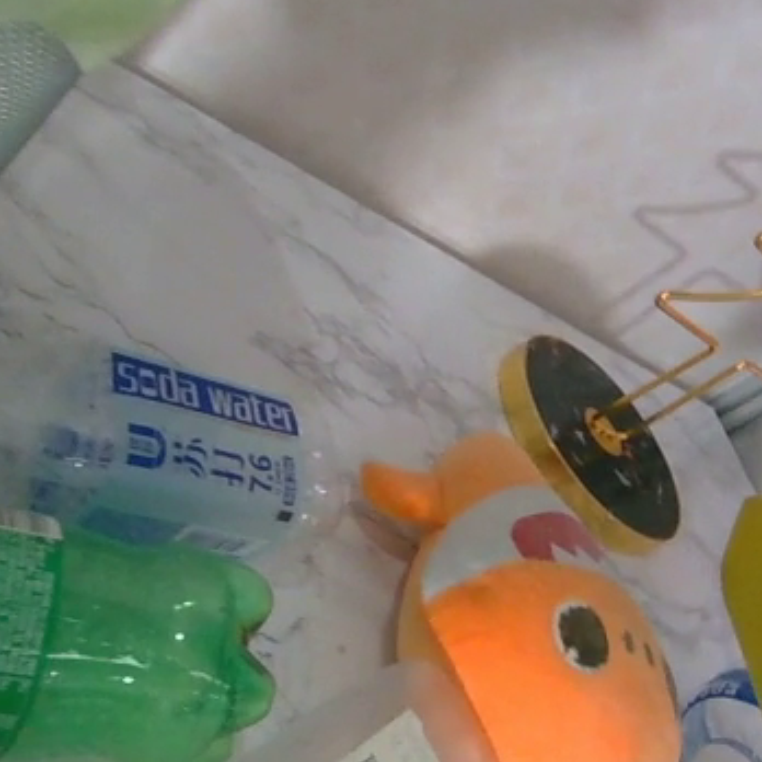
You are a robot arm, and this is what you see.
the orange toy L/R ... right
the green bottle relative offset (hand frame) (cm; use signs: + is right and down and forward) ... (-6.5, +10.4, +6.4)
fingertip plane to the orange toy (cm) ... 13.2
